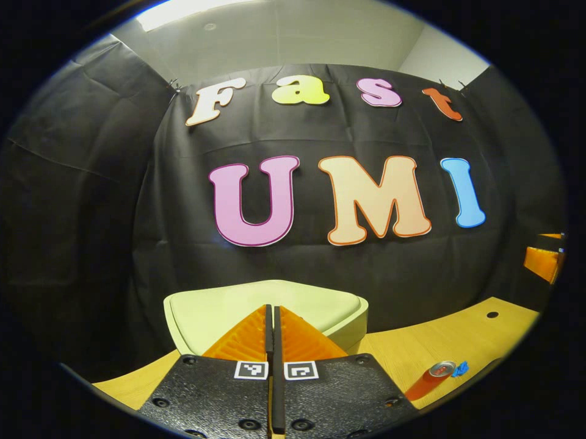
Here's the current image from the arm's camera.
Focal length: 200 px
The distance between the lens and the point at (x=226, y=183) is 568 mm.
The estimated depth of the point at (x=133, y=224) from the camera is 546 mm.
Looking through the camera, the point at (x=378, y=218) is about 532 mm away.
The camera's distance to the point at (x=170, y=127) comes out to 597 mm.
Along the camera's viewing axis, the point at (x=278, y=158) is 568 mm out.
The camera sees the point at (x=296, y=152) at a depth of 574 mm.
